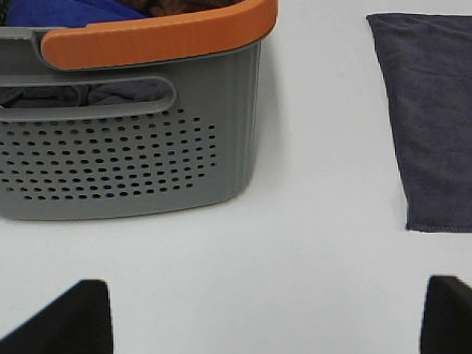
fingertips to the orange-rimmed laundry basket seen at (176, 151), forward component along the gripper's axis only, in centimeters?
27 centimeters
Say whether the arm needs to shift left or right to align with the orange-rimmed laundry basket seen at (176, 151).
left
